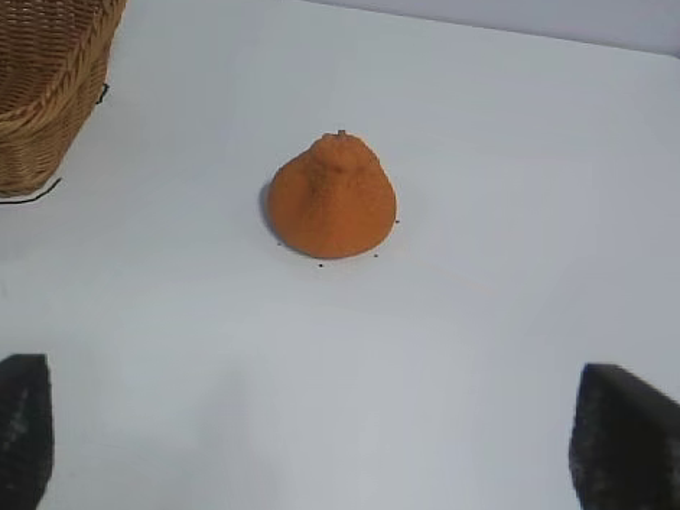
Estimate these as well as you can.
What's the z-distance of the spot at 38,260 from the camera?
=> As far as I can tell, the spot at 38,260 is 0.457 metres from the camera.
Between the spot at 402,156 and the spot at 475,354, which is nearer the lens?
=> For the spot at 475,354 versus the spot at 402,156, closer to the camera is the spot at 475,354.
What is the direct line distance between the spot at 38,260 and the spot at 42,214?
=> A string stretched from the spot at 38,260 to the spot at 42,214 would measure 0.042 metres.
Which one is closer up, the spot at 672,265 or the spot at 604,122?
=> Between the spot at 672,265 and the spot at 604,122, the one that comes first in depth is the spot at 672,265.
Tell me how far into the scene the spot at 42,214 sits, measured from the camera.
=> Seen from the camera, the spot at 42,214 lies at a depth of 0.485 metres.
What depth would a depth sensor at the camera report for the spot at 173,328?
=> The distance between the lens and the spot at 173,328 is 0.426 metres.
